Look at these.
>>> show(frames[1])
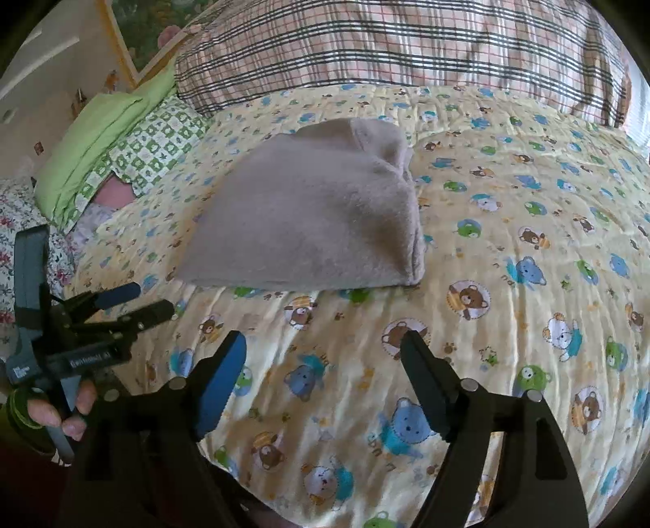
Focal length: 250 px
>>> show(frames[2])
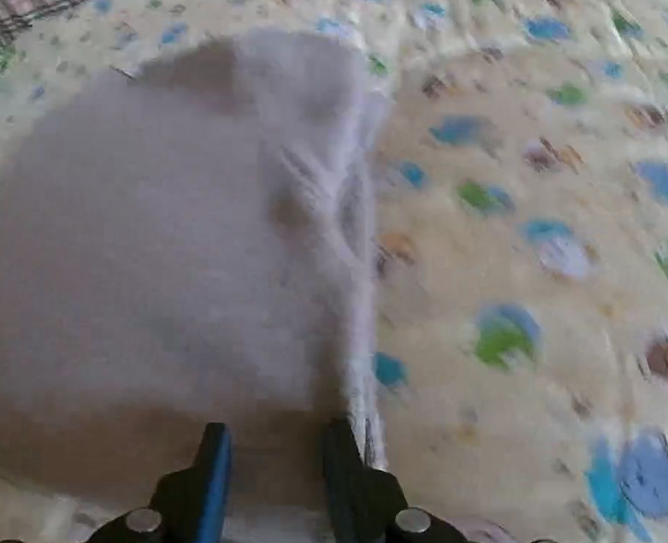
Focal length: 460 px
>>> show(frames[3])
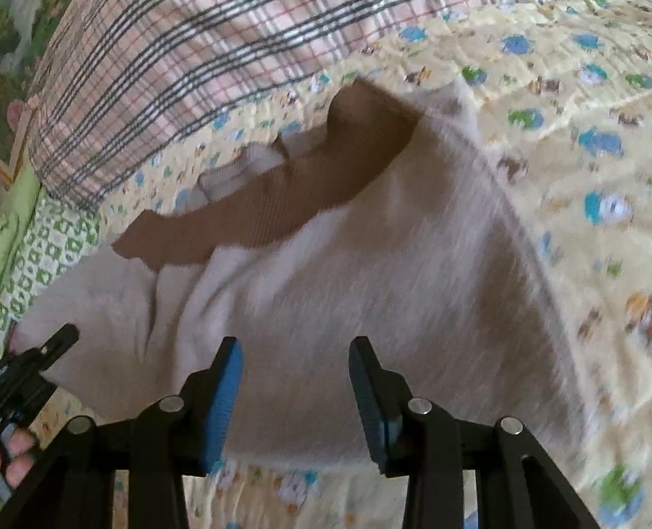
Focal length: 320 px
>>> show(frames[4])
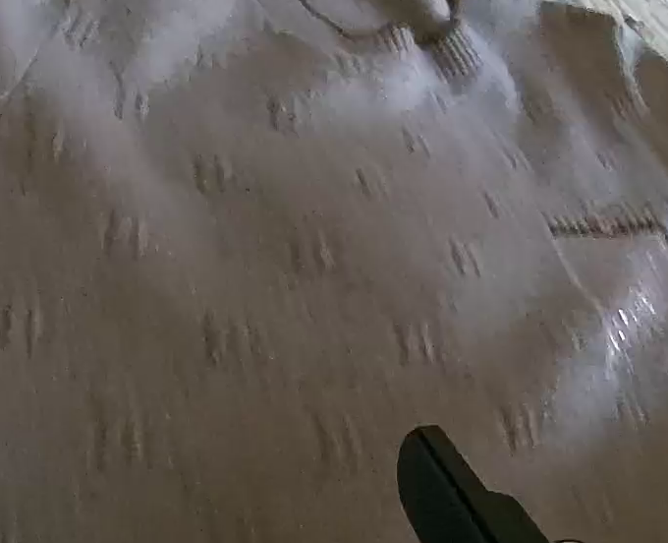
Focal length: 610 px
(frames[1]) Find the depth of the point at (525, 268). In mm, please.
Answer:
approx. 144mm
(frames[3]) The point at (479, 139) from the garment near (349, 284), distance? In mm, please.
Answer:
approx. 147mm
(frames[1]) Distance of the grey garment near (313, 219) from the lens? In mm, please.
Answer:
approx. 205mm
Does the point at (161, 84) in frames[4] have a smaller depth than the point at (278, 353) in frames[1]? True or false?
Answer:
false
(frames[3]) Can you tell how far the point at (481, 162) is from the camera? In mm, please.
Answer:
approx. 162mm
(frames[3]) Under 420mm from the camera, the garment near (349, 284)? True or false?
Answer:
true
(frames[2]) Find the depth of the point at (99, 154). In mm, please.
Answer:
approx. 199mm
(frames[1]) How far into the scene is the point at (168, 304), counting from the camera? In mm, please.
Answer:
approx. 186mm
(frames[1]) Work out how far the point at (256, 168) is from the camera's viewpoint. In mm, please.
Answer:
approx. 278mm
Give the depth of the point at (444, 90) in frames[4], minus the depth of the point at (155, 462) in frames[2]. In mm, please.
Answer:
204mm
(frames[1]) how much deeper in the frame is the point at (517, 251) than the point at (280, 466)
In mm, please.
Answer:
approx. 33mm
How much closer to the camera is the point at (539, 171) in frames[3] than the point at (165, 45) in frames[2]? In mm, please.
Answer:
231mm
